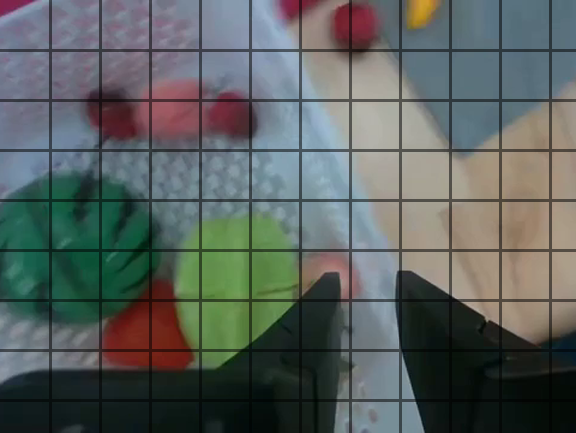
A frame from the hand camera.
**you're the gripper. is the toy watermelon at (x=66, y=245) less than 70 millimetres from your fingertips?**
no

